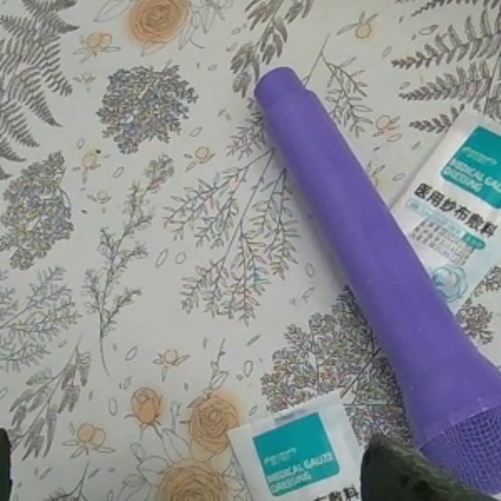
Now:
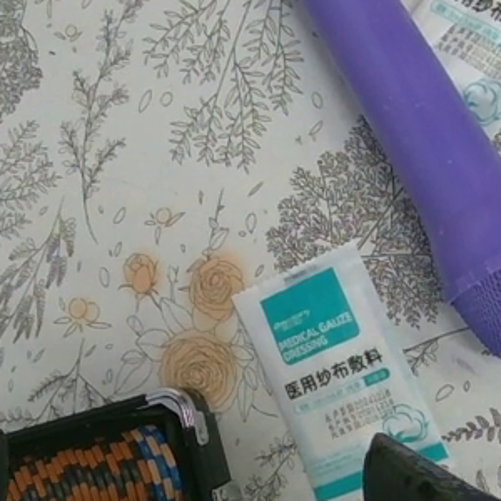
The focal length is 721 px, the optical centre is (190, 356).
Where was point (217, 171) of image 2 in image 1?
[221, 322]
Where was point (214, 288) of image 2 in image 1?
[212, 423]
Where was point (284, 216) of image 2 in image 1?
[277, 365]
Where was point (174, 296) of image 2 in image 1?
[175, 428]
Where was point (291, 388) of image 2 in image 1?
out of view
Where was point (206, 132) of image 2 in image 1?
[213, 288]
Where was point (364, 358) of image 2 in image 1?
[343, 494]
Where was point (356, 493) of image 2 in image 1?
out of view
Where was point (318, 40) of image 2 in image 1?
[312, 222]
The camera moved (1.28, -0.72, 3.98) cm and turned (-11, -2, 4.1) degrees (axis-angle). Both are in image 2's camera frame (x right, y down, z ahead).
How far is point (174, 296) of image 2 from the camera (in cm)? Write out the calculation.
Same point in image 1: (175, 428)
Lens distortion: small
With the camera's turn undone = (175, 428) rotated by (11, 2, -4.1) degrees = (200, 289)
Shift in x = 200 - 174 = 26 px
Pixels from centre = 200 - 190 = 10 px
Depth = (focal length · move right - pixels from centre · move ahead) / shift = (721 · 1.28 - 10 · 3.98) / 26 = (922.88 - 39.8) / 26 = 883.08 / 26 = 34.0 cm
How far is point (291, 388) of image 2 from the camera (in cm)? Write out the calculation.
Same point in image 1: out of view, so can't triangulate
Estimated depth ≈ 31.7 cm
